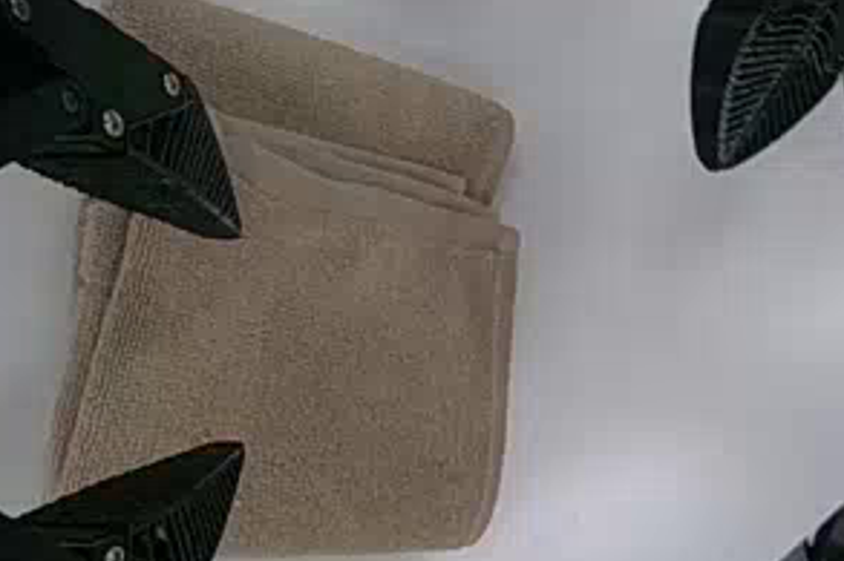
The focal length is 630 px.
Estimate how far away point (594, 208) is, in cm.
37.1
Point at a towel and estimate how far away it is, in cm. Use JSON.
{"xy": [306, 340], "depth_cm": 25.6}
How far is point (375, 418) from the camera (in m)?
0.267
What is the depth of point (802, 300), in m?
0.464
